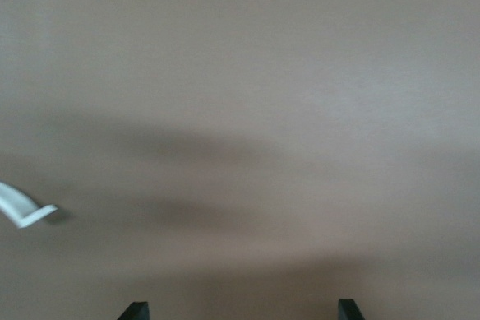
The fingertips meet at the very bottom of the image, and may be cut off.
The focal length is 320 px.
The separation between the fingertips and the curved white clip measures 30 cm.
